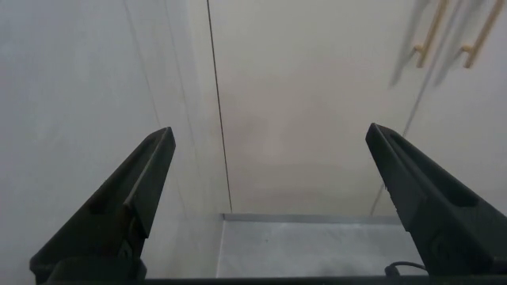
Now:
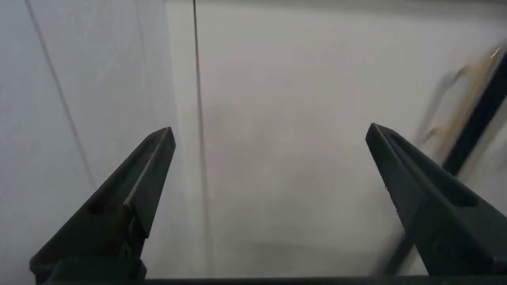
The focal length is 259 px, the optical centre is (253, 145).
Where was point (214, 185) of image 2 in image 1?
[228, 120]
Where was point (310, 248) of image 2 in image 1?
[315, 178]
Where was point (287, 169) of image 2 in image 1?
[290, 99]
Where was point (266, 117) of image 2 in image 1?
[269, 51]
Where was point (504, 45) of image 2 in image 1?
out of view
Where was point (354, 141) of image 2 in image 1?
[346, 68]
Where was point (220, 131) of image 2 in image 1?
[231, 67]
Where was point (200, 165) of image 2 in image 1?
[215, 102]
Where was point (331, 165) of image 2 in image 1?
[328, 94]
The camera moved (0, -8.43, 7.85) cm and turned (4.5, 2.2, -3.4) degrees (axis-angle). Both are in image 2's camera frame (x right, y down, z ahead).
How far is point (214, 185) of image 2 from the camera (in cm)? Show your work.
In image 1: (228, 120)
Lens distortion: small
Corrected for the turn = (228, 120) rotated by (-4.5, -2.2, 3.4) degrees = (219, 139)
Parallax in y = 139 − 185 = -46 px
Pixels from centre = 139 − 145 = -6 px
Depth = (focal length × move down − pixels from centre × move ahead) ÷ parallax = (259 × (-8.43) − (-6) × 7.85) ÷ (-46) = (-2183.37 − (-47.1)) ÷ (-46) = -2136.27 ÷ (-46) = 46.4 cm
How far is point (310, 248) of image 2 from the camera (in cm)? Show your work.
In image 1: (315, 178)
Lens distortion: small
Corrected for the turn = (315, 178) rotated by (-4.5, -2.2, 3.4) degrees = (303, 202)
Parallax in y = 202 − 248 = -46 px
Pixels from centre = 202 − 145 = 57 px
Depth = (focal length × move down − pixels from centre × move ahead) ÷ parallax = (259 × (-8.43) − 57 × 7.85) ÷ (-46) = (-2183.37 − 447.45) ÷ (-46) = -2630.82 ÷ (-46) = 57.2 cm
